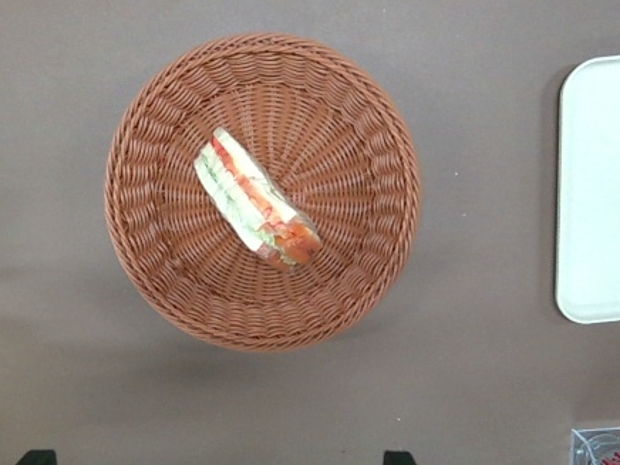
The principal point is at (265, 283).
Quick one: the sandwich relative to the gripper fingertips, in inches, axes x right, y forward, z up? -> (0.1, 11.6, 4.9)
